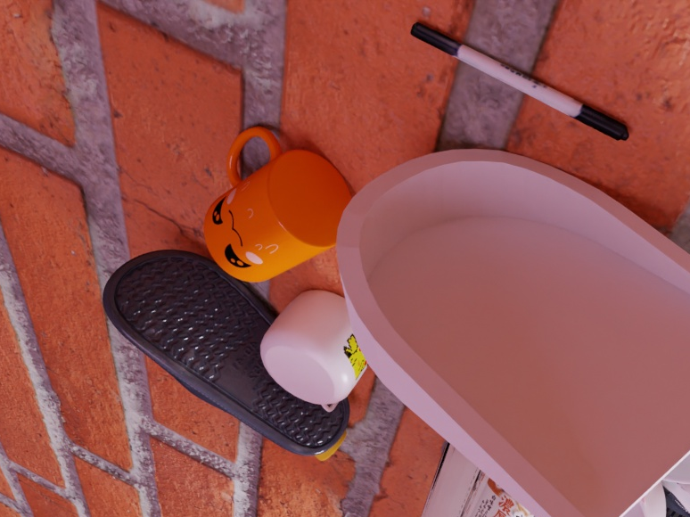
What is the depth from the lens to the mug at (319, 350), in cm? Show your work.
Edges: (344, 298), (280, 386)
Real size parallel to the image plane ≈ 10.1 cm
Size in the image = √((344 − 280)² + (386 − 298)²) = 109 px
Focal length ≈ 820 px
Depth = focal length × real size ÷ size in the image = 820 × 10.1 ÷ 109 = 76.0 cm
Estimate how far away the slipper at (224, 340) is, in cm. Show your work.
Edges: (124, 264), (338, 445)
Real size parallel to the image plane ≈ 27.7 cm
Size in the image = √((338 − 124)² + (445 − 264)²) = 280 px
Depth = focal length × real size ÷ size in the image = 820 × 27.7 ÷ 280 = 81.1 cm
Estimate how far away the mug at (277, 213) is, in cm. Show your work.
Edges: (299, 149), (251, 283)
Real size parallel to the image plane ≈ 11.1 cm
Size in the image = √((299 − 251)² + (283 − 149)²) = 142 px
Depth = focal length × real size ÷ size in the image = 820 × 11.1 ÷ 142 = 64.1 cm
